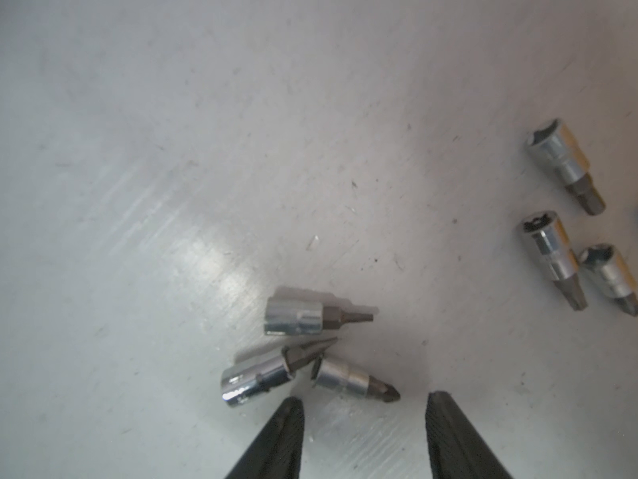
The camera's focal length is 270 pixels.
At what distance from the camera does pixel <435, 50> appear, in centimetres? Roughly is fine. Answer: 8 centimetres
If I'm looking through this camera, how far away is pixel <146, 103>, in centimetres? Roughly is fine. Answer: 8 centimetres
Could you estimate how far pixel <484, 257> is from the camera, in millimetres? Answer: 90 millimetres
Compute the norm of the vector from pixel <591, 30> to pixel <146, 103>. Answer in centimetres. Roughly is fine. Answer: 14 centimetres
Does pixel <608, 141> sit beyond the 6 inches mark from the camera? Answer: No
